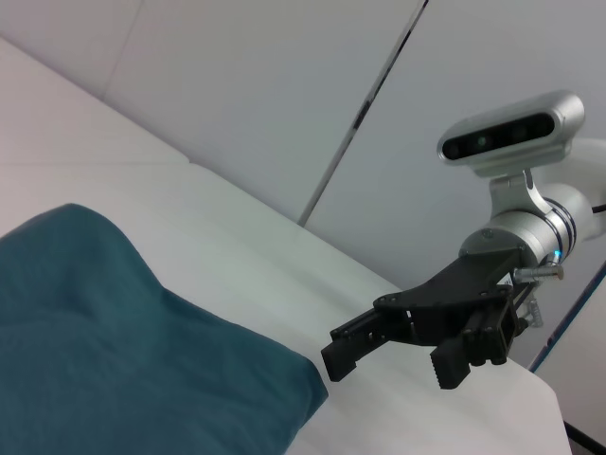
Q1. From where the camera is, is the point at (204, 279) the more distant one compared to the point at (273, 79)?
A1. Nope.

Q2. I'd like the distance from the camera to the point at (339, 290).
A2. Roughly 66.7 centimetres.

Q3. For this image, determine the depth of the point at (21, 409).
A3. Roughly 28.0 centimetres.

